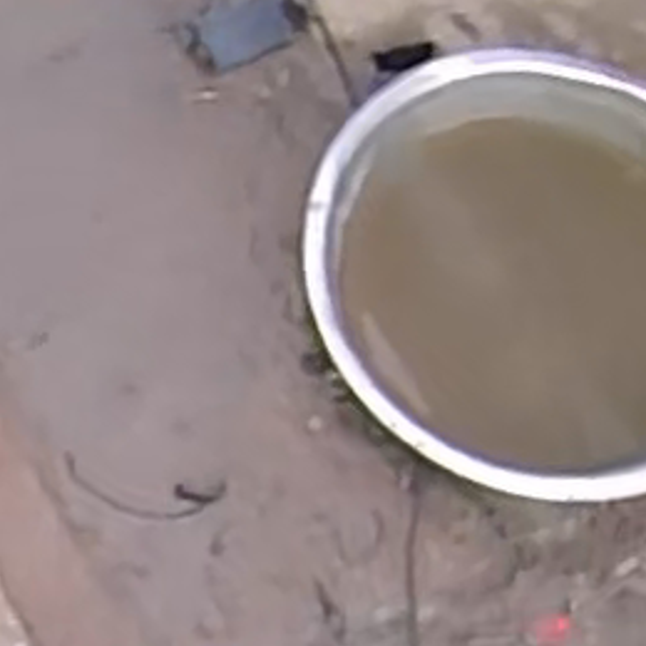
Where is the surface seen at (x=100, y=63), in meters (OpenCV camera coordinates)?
(-0.195, -0.227, 1.411)

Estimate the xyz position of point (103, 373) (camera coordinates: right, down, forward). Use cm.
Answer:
(-17.8, 4.1, 131.2)

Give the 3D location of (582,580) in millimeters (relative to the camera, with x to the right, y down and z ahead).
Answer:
(196, 194, 1265)

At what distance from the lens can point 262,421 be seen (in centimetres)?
131.2

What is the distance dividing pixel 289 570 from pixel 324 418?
0.125 meters

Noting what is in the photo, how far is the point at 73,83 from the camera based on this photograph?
140.2cm

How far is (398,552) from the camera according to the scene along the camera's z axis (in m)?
1.269

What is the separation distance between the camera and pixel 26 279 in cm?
133.5

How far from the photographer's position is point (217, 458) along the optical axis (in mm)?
1300

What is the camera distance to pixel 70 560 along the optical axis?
4.130ft

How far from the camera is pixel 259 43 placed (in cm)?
141.7

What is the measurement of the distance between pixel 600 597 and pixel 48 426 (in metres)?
0.446

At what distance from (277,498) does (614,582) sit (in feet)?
0.870

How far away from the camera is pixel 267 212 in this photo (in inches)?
54.19

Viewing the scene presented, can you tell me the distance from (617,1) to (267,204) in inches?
14.66

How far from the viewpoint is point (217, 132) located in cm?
140.3
